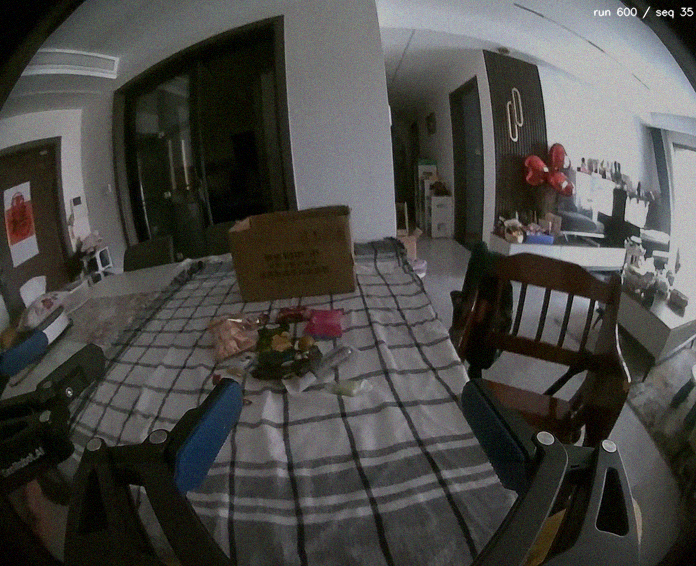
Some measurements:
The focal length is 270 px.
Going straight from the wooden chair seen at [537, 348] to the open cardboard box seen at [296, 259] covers 0.53 meters.
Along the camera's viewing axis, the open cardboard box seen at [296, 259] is 0.48 meters out.
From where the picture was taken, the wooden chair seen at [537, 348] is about 0.47 meters away.
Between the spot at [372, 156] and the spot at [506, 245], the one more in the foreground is the spot at [372, 156].
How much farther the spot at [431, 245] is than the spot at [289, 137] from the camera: 1.94 meters.
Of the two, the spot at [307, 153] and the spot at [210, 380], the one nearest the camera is the spot at [210, 380].
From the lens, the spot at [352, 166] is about 1.46 meters away.
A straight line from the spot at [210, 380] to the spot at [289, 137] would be 1.52 meters long.
